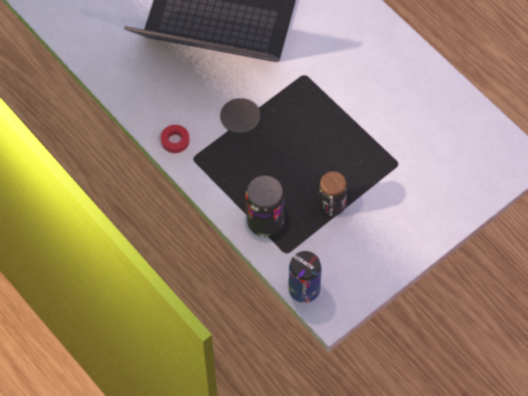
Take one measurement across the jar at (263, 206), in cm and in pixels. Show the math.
Real size ≈ 7.9 cm
Edge pixels: (246, 206), (283, 206)
Size in pixels = 283 - 246 = 37 px
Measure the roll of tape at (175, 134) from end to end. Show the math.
Real size ≈ 6.9 cm
Edge pixels: (175, 124), (175, 153)
Size in pixels = 153 - 124 = 29 px
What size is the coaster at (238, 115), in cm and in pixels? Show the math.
Real size ≈ 9.1 cm
Edge pixels: (220, 115), (260, 115)
Size in pixels = 260 - 220 = 40 px
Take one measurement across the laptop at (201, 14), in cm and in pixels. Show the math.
Real size ≈ 33.0 cm
Edge pixels: (152, 5), (287, 31)
Size in pixels = √((287 - 152)² + (31 - 5)²) = 137 px
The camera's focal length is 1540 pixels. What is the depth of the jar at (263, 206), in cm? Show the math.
Depth = focal length · real size / size in pixels = 1540 · 7.9 / 37 = 328.8 cm
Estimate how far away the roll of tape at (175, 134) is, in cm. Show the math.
Depth = focal length · real size / size in pixels = 1540 · 6.9 / 29 = 366.4 cm
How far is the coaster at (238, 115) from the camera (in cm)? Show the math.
Depth = focal length · real size / size in pixels = 1540 · 9.1 / 40 = 350.4 cm
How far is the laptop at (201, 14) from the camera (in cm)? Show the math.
Depth = focal length · real size / size in pixels = 1540 · 33.0 / 137 = 370.9 cm
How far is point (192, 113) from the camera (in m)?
3.536
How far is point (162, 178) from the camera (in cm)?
424.7
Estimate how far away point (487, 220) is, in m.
3.402
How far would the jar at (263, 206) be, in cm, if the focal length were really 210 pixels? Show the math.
Depth = focal length · real size / size in pixels = 210 · 7.9 / 37 = 44.8 cm
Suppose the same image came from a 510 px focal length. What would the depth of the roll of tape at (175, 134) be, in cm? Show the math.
Depth = focal length · real size / size in pixels = 510 · 6.9 / 29 = 121.3 cm
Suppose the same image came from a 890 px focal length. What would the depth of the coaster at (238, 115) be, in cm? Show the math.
Depth = focal length · real size / size in pixels = 890 · 9.1 / 40 = 202.5 cm
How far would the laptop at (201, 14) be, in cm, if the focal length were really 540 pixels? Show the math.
Depth = focal length · real size / size in pixels = 540 · 33.0 / 137 = 130.1 cm
